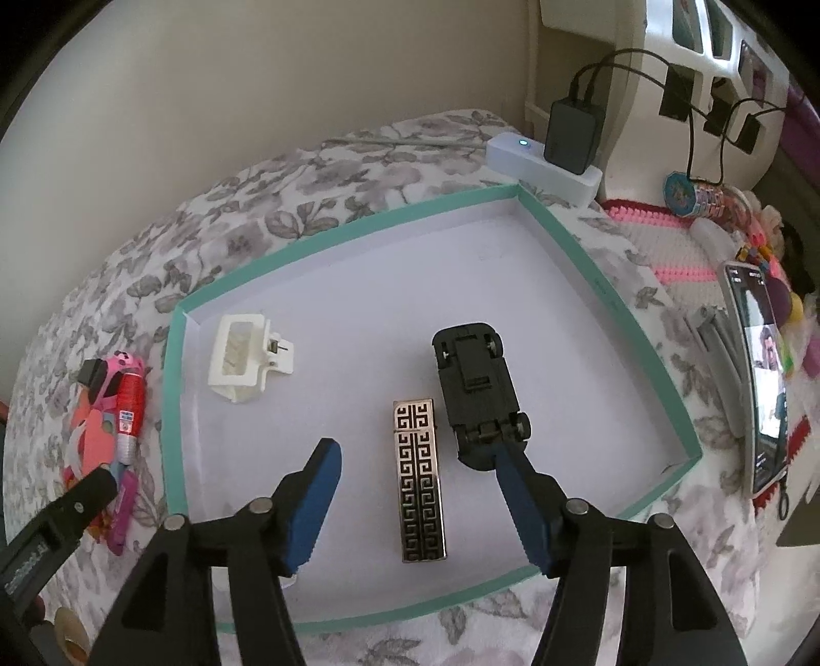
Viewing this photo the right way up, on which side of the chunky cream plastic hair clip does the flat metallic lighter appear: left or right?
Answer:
Right.
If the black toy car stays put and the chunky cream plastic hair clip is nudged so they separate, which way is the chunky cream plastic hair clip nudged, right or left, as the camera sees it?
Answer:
Left.
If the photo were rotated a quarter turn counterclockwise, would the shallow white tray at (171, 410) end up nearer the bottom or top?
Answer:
Bottom.
